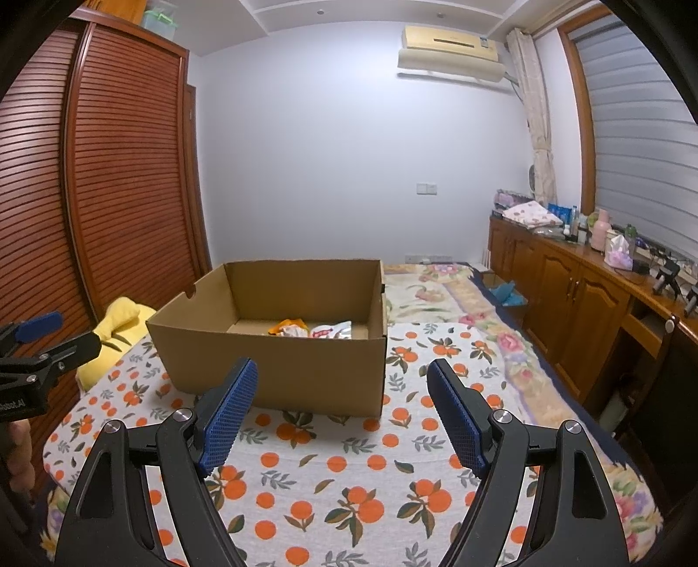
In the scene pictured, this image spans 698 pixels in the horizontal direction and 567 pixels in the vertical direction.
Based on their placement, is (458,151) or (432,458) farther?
(458,151)

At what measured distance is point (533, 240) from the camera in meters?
1.38

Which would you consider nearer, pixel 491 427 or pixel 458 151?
pixel 491 427

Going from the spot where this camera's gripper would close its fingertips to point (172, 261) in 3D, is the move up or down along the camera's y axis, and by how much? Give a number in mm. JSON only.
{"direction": "up", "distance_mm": 166}

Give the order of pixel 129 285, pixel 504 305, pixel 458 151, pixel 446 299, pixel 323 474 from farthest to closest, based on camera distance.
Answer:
pixel 458 151
pixel 504 305
pixel 446 299
pixel 129 285
pixel 323 474

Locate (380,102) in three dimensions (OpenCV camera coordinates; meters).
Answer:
(0.306, -1.457, 1.715)

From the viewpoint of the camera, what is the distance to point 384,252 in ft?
7.29

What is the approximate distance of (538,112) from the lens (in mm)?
1266

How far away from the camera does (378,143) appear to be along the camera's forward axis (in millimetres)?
1860

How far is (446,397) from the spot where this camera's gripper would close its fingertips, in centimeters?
5.7

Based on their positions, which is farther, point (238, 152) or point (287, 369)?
point (238, 152)

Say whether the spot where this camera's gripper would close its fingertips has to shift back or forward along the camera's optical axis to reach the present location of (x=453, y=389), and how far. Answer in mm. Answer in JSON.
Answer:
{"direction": "back", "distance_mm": 44}

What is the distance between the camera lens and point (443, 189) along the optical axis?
1.96 m

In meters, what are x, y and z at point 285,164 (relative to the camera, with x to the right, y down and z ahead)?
(-0.447, -0.999, 1.958)

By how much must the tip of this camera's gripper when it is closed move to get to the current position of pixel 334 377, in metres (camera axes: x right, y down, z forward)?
(-0.008, 0.056, 0.143)

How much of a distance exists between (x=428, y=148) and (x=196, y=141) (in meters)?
1.98

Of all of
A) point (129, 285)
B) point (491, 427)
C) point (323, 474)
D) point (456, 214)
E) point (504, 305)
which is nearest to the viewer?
point (491, 427)

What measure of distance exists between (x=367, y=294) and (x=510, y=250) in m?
1.76

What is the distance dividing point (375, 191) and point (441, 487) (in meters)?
2.07

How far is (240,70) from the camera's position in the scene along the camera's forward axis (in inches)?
63.24

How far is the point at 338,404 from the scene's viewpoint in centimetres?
29.3

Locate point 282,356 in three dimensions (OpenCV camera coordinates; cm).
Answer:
(-6.0, 6.9, 26.6)

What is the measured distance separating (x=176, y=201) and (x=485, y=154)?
7.343 ft

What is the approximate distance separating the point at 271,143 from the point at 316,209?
0.68 m

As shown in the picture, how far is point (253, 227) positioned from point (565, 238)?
235.4cm

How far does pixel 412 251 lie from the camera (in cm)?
220.4

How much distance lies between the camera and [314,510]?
0.618 feet
